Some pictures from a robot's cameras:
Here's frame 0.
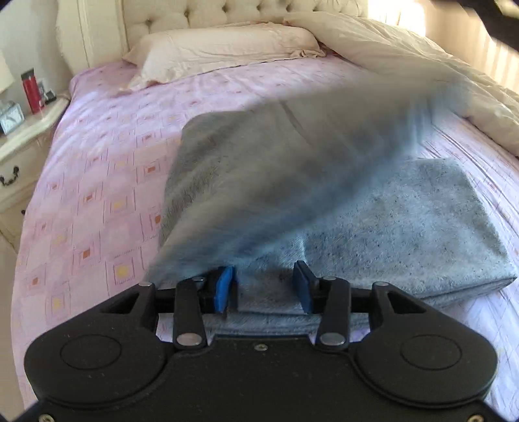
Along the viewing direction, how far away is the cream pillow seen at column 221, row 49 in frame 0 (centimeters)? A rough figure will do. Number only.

57

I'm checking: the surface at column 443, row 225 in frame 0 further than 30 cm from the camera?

Nope

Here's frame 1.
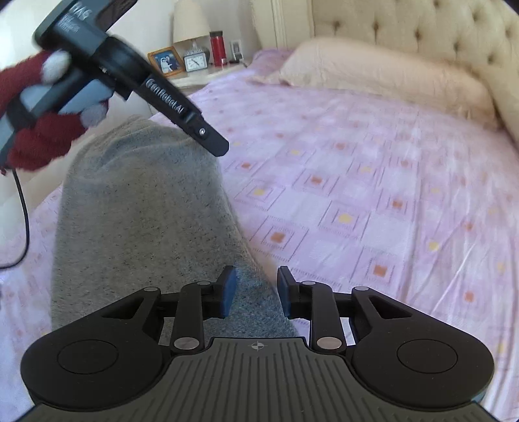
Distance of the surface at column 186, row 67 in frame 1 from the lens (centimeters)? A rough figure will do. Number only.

100

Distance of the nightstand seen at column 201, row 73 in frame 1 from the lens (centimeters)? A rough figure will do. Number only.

91

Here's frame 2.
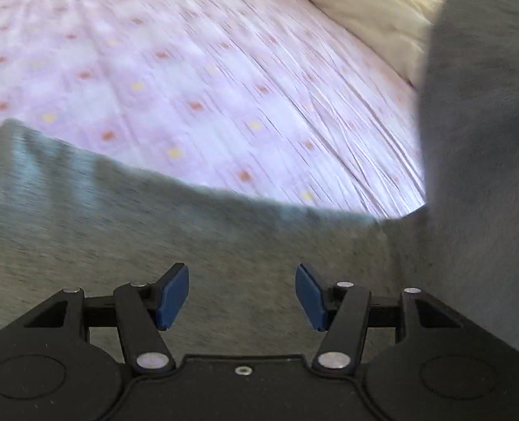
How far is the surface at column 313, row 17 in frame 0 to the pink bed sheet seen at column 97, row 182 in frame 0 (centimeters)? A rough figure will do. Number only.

90

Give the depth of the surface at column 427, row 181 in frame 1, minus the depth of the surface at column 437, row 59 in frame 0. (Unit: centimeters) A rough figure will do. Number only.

-36

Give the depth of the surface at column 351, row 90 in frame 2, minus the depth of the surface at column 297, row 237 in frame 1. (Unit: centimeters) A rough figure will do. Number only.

20

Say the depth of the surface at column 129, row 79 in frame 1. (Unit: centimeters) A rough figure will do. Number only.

13

